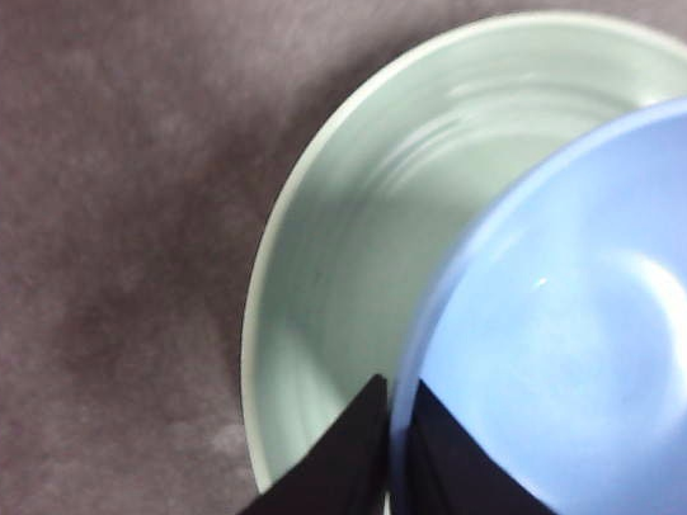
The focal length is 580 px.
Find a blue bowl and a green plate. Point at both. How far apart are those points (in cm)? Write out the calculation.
Blue bowl: at (603, 334), depth: about 16.4 cm
Green plate: at (465, 112), depth: about 17.7 cm
Difference in the image plane: about 7.6 cm
Depth difference = 17.7 - 16.4 = 1.3 cm
Distance = sqrt(difference in the image plane^2 + depth difference^2) = sqrt(7.6^2 + 1.3^2) = 7.7 cm
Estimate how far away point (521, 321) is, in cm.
15.9
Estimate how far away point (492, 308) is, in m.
0.15
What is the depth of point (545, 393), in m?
0.16
